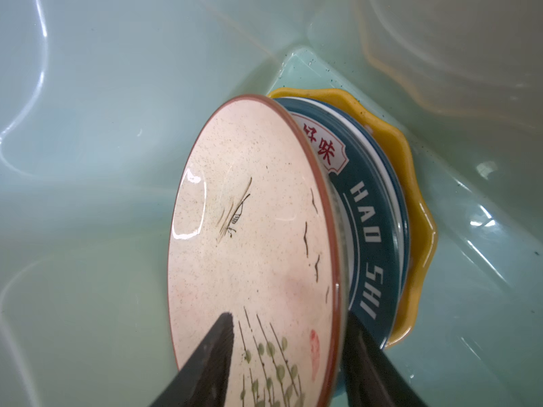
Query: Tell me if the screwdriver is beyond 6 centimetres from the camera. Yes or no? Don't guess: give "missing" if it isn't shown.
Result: missing
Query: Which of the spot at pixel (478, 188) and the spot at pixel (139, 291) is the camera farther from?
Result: spot at pixel (139, 291)
